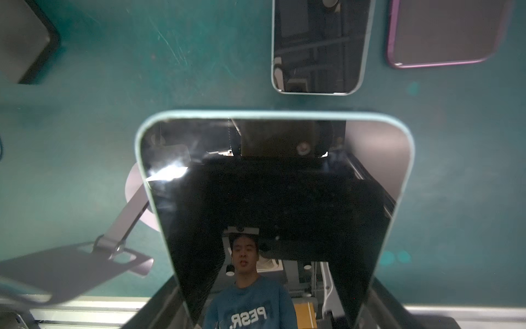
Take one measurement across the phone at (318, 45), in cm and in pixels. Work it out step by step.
True span ≈ 7.3 cm
Edges: (272, 45), (367, 47)
Span in pixels = sqrt((367 - 272)^2 + (47 - 45)^2) = 95 px
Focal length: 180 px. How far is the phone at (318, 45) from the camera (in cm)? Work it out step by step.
Depth = focal length * true span / span in pixels = 180 * 7.3 / 95 = 13.8 cm
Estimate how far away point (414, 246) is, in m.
0.184
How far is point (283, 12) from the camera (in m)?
0.141
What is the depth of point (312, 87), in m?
0.153
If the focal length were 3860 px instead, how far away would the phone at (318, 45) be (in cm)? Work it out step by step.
Depth = focal length * true span / span in pixels = 3860 * 7.3 / 95 = 296.6 cm
